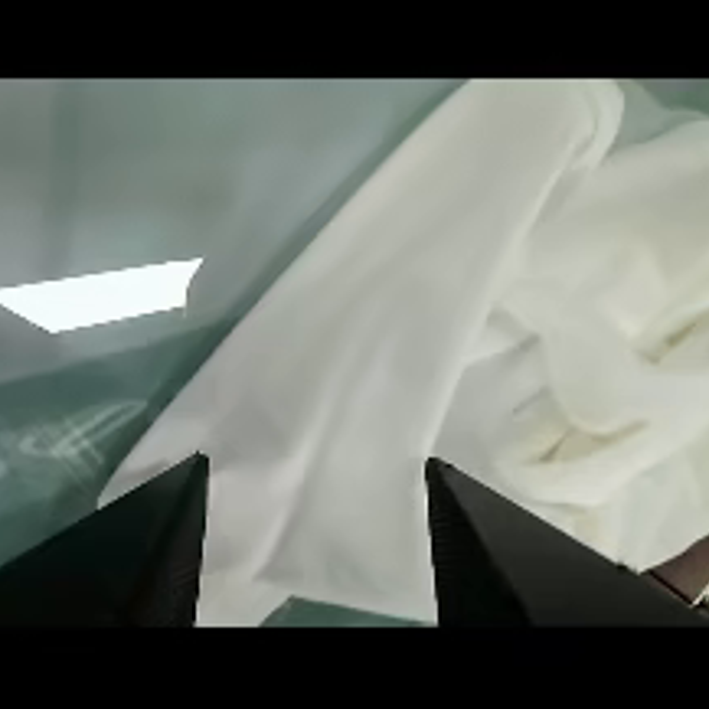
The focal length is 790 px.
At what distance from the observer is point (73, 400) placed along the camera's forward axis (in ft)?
0.53

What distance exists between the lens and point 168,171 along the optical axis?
146 millimetres

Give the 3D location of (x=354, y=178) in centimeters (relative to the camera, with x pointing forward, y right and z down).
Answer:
(18.7, 0.0, -4.2)

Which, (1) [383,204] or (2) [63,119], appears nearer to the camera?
(2) [63,119]

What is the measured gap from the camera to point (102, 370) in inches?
6.42

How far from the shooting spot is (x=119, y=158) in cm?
13.7

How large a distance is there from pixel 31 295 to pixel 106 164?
27 millimetres

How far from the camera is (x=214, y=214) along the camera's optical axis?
0.527 feet

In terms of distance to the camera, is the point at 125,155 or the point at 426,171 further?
the point at 426,171

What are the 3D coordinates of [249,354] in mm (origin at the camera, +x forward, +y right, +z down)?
(196, -26, 0)

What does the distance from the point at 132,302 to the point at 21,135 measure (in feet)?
0.14

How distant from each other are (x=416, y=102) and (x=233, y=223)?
56 mm

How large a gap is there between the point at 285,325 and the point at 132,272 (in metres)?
0.05

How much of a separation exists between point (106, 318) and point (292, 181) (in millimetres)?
50

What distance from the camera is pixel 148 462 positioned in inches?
7.39

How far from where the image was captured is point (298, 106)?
161mm

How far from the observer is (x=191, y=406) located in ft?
0.62

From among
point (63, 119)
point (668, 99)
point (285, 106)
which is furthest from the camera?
point (668, 99)

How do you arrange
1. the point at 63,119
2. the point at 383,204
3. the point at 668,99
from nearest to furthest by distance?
the point at 63,119, the point at 383,204, the point at 668,99

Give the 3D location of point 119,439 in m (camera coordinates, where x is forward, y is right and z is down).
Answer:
(0.179, -0.054, 0.020)

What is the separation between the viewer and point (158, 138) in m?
0.14

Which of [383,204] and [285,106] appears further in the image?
[383,204]

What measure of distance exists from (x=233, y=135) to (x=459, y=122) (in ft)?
0.24
